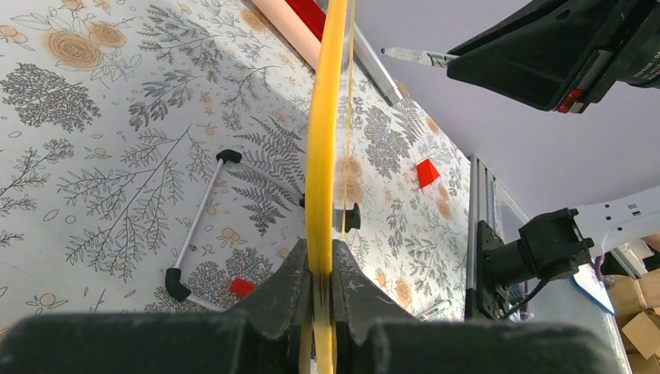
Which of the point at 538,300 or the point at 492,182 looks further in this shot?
the point at 492,182

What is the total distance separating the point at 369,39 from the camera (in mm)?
773

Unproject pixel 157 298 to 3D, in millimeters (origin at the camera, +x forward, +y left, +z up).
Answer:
(271, 122, -79)

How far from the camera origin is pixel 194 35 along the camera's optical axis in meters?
0.438

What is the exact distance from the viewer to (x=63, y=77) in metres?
0.307

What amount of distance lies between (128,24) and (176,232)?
0.221 meters

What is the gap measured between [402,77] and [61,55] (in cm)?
62.0

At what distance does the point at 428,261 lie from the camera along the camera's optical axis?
1.747 ft

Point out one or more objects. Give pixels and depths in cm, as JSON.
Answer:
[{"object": "whiteboard", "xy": [325, 114], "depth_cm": 9.7}]

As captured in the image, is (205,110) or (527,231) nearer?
(205,110)

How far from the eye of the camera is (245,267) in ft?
1.091

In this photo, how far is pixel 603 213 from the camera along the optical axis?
1.702 ft

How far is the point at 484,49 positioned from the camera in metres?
0.278

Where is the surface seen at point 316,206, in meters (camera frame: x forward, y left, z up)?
(0.098, 0.003, -0.005)

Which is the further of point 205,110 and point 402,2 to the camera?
point 402,2

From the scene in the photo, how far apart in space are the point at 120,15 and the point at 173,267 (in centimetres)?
25.9

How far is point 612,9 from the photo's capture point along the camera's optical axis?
0.778 ft

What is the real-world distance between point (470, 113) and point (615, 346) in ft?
2.103
